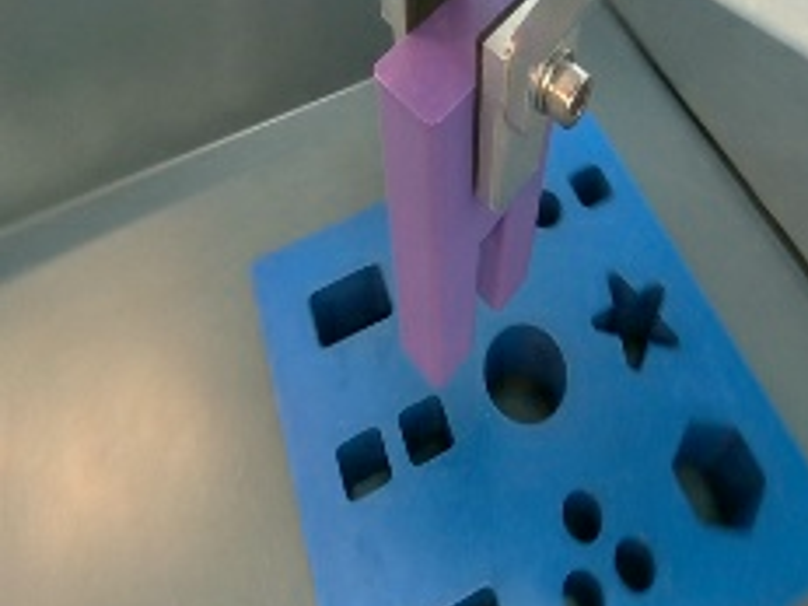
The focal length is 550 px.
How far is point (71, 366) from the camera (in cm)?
34.3
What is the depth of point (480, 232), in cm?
15.8
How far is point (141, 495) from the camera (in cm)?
30.6
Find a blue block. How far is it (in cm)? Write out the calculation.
Position in the image: (603, 488)
Opposite edges: (305, 539), (743, 360)
Size in pixels = √((743 − 305)² + (539 − 360)²) = 473 px
Physical size ≈ 22.7 cm
Distance = focal length × physical size / size in pixels = 550 × 22.7 / 473 = 26.4 cm
